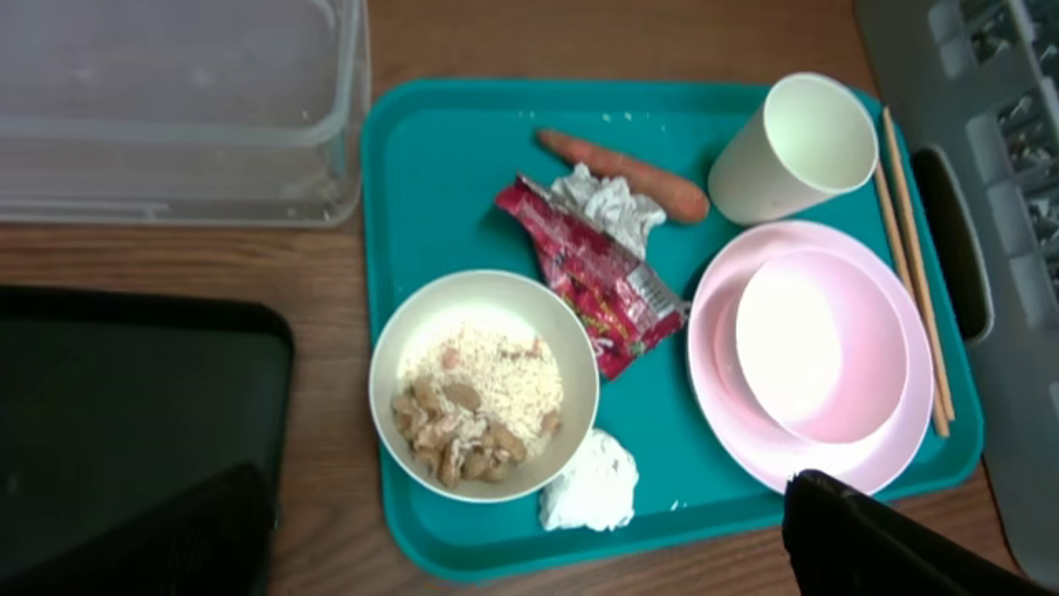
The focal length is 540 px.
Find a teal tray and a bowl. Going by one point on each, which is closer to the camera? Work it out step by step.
Teal tray: pixel (447, 143), depth ~ 35.6 cm
Bowl: pixel (498, 297), depth ~ 30.6 cm
Compare the depths: 30.6 < 35.6
Answer: bowl
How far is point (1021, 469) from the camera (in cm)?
37.1
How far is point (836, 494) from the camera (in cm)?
8.1
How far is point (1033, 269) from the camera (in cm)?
35.6
